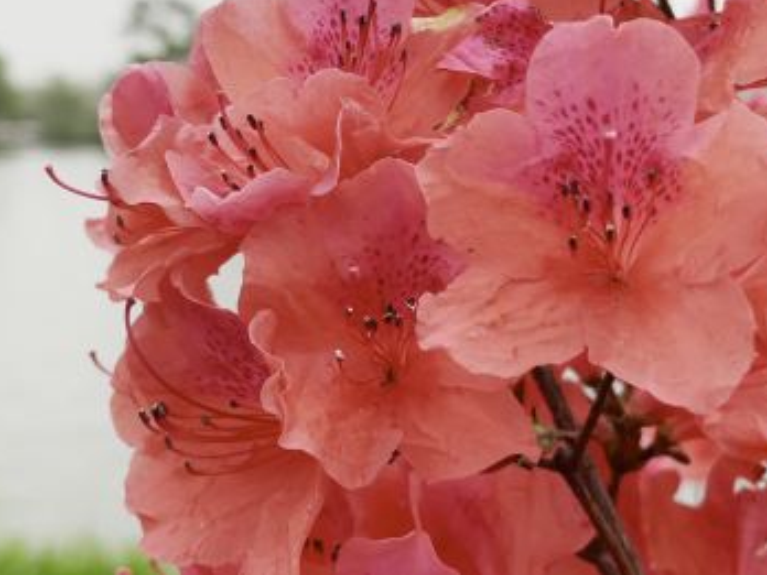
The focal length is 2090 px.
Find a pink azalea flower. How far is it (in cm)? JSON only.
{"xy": [607, 221], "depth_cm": 31.4}
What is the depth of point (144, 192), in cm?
31.6
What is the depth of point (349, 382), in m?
0.32
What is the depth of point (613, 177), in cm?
31.4
